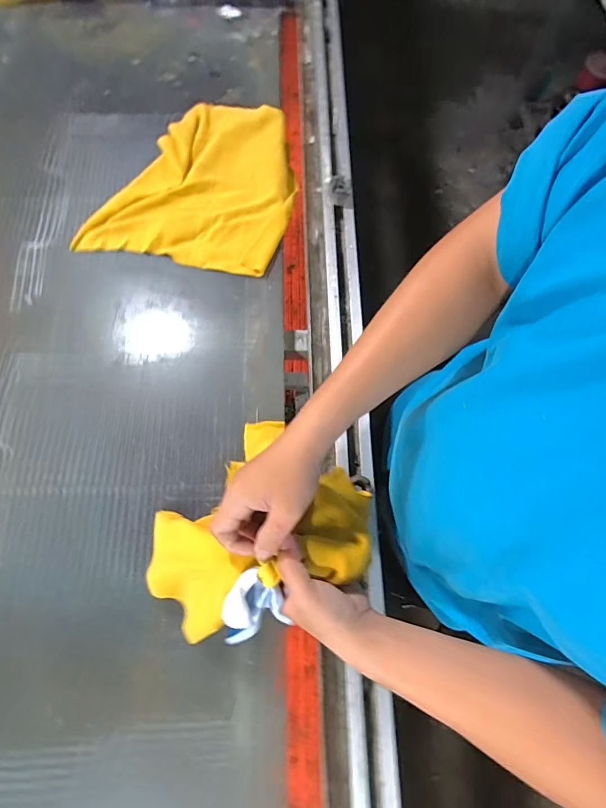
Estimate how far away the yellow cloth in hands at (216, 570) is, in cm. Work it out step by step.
Edges: (346, 472), (183, 635)
Real size ≈ 26.8 cm
Size in the image = √((346 - 183)² + (635 - 472)²) = 231 px
Focal length ≈ 410 px
Depth = focal length · real size / size in the image = 410 · 26.8 / 231 = 47.6 cm
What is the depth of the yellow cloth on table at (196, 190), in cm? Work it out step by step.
Edges: (78, 229), (286, 229)
Real size ≈ 36.5 cm
Size in the image = 286 - 78 = 208 px
Depth = focal length · real size / size in the image = 410 · 36.5 / 208 = 71.9 cm
